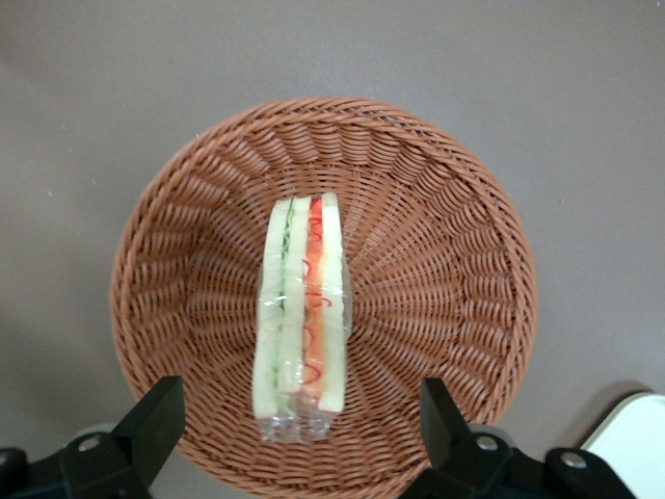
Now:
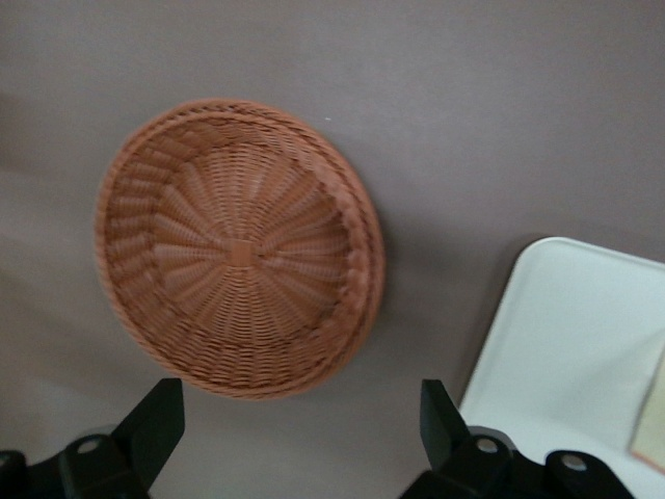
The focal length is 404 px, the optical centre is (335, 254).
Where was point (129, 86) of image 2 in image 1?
[251, 34]
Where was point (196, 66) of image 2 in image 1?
[357, 53]
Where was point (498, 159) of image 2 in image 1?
[637, 298]
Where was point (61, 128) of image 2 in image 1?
[118, 40]
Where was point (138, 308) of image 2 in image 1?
[149, 333]
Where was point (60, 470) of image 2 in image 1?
on the gripper
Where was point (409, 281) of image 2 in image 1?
hidden
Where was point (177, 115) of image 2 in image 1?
[344, 110]
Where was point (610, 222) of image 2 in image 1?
out of view
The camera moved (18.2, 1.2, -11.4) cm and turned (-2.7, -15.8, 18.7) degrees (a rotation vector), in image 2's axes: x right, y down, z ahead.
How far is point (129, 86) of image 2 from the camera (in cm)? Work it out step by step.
Same point in image 1: (251, 34)
Lens distortion: small
Corrected for the turn = (251, 34) rotated by (2.7, 15.8, -18.7) degrees = (293, 39)
Shift in x = 293 - 129 = 164 px
Pixels from centre = 293 - 335 = -42 px
Depth = (focal length * move right - pixels from centre * move ahead) / shift = (404 * 18.2 - (-42) * (-11.4)) / 164 = (7352.8 - 478.8) / 164 = 6874 / 164 = 41.9 cm
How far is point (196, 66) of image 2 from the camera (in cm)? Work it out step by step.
Same point in image 1: (357, 53)
Lens distortion: small
Corrected for the turn = (357, 53) rotated by (2.7, 15.8, -18.7) degrees = (399, 7)
Shift in x = 399 - 196 = 203 px
Pixels from centre = 399 - 335 = 64 px
Depth = (focal length * move right - pixels from centre * move ahead) / shift = (404 * 18.2 - 64 * (-11.4)) / 203 = (7352.8 - (-729.6)) / 203 = 8082.4 / 203 = 39.8 cm
